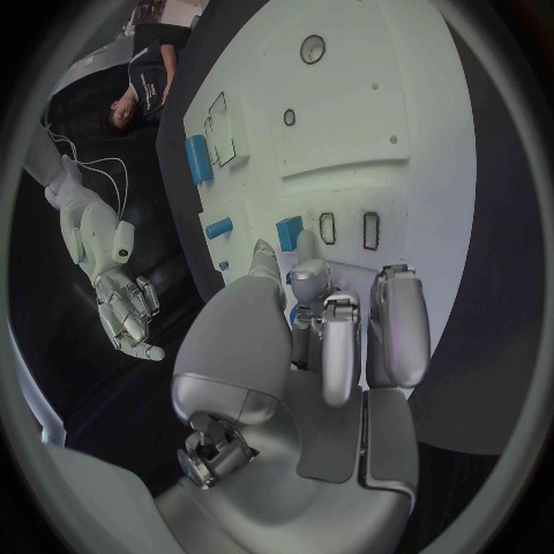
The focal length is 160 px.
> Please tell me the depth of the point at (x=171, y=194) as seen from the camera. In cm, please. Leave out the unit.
40.3
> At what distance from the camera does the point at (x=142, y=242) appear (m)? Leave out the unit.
0.745
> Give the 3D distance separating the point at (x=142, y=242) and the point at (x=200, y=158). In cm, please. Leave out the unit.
93.3
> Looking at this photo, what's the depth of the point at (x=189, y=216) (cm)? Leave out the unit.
35.0
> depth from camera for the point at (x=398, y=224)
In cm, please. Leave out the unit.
8.7
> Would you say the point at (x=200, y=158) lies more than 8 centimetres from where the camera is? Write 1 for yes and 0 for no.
1
